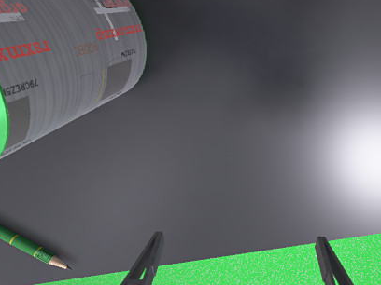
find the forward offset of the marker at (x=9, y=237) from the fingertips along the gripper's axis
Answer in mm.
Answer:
103 mm
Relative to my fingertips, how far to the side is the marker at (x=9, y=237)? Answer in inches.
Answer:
left: 9.8 in
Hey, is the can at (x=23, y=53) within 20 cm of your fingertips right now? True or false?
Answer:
true
